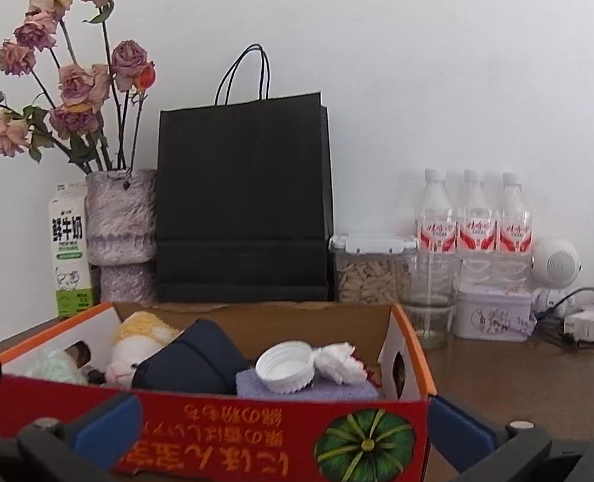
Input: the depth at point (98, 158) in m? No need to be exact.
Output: 0.63 m
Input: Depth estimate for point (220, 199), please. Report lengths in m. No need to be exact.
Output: 0.61 m
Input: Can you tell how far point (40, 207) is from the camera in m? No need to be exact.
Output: 0.79 m
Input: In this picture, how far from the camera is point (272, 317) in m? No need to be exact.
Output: 0.46 m
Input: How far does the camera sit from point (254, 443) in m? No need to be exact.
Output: 0.24 m
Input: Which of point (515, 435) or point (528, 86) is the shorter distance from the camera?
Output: Point (515, 435)
